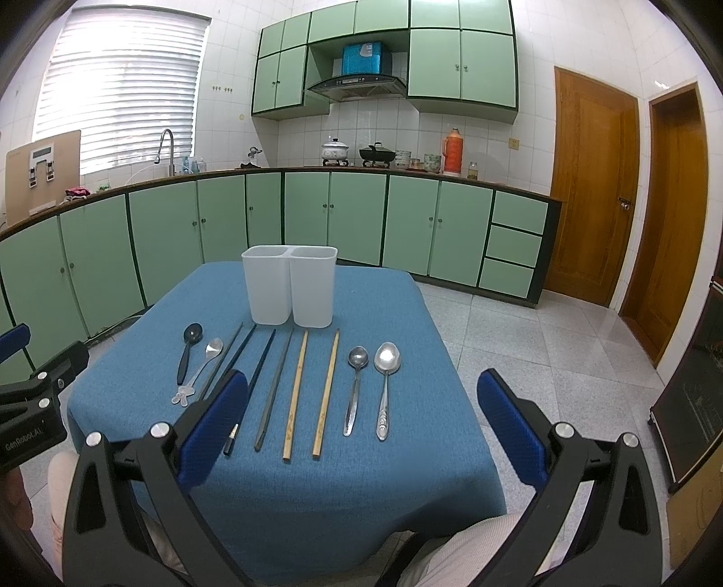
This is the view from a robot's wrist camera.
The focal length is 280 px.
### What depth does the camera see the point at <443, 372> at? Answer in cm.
37.2 cm

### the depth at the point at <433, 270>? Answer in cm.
191.8 cm

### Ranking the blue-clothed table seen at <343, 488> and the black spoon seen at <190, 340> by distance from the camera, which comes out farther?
The black spoon

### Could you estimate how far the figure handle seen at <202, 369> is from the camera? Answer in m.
0.332 m

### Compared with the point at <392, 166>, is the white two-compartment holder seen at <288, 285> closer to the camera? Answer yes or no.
Yes

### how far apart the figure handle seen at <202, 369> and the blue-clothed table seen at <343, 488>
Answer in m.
0.251 m

